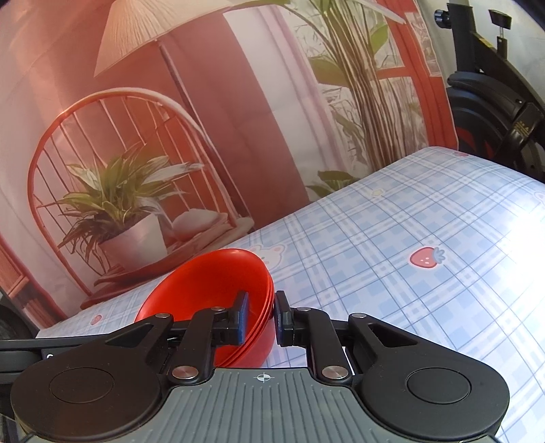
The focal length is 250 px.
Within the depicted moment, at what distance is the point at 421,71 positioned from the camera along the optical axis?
14.07 inches

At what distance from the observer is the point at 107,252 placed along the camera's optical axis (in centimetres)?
44.8

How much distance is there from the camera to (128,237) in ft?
1.435

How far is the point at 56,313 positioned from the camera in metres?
0.490

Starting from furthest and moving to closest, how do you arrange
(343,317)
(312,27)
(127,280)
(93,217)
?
(127,280) → (93,217) → (312,27) → (343,317)

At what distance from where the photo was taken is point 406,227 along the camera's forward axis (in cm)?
21.8

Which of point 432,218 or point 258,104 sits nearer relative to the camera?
point 432,218

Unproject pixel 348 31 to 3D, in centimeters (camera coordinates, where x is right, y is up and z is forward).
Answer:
(14.8, 35.7, 31.5)

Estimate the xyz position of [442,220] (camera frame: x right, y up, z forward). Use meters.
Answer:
(0.171, 0.015, 0.199)

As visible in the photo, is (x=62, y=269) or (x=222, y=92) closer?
(x=222, y=92)

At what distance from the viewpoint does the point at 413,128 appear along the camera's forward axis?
408mm

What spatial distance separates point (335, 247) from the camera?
246 mm

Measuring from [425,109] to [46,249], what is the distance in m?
0.868

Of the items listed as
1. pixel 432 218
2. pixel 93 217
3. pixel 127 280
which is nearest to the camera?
pixel 432 218

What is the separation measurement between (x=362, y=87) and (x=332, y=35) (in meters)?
0.109

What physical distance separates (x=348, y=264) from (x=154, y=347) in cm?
18.6

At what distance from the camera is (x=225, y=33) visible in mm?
303

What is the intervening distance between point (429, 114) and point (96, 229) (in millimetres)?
708

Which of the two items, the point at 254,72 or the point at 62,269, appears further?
the point at 62,269

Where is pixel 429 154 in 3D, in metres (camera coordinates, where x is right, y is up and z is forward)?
(0.250, 0.125, 0.308)

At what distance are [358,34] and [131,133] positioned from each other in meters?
0.430

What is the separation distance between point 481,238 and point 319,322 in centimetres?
18.5

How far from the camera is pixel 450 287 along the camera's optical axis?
5.78 inches
